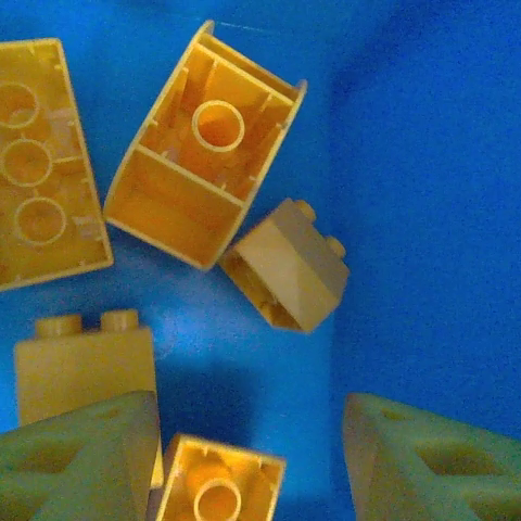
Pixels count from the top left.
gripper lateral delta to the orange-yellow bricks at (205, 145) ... left: 0.5 inches
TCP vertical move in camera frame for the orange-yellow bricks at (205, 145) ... up
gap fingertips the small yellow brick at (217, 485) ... 1.5 inches
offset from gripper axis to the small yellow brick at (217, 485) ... left: 0.3 inches, down: 1.4 inches
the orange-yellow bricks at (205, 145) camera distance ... 4.3 inches
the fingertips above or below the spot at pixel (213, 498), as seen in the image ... above
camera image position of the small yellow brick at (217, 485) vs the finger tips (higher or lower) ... lower
